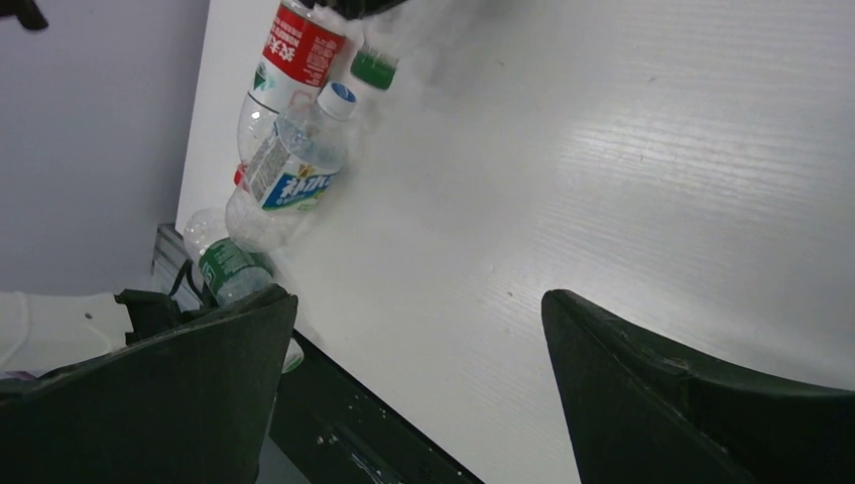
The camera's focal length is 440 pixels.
- Would telling the robot to swing its gripper leftward in the camera frame send it toward it or away from it, with respect to the bottle at 294,165?
= toward it
- If this photo were placed immediately to the left of another photo, would the bottle at 294,165 be closer to the join than to this photo's outer edge?
= no
